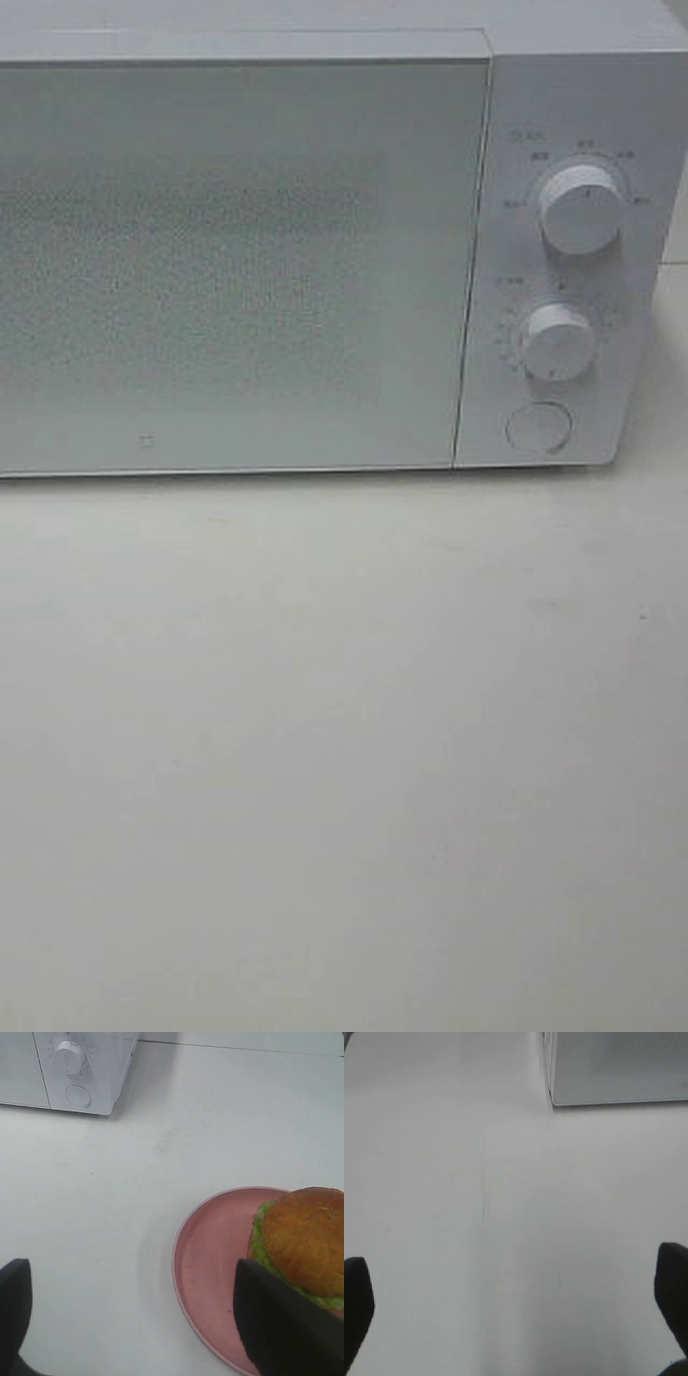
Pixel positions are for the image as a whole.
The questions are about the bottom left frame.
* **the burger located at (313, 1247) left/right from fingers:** Right by 131 mm
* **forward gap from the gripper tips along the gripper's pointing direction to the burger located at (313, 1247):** 122 mm
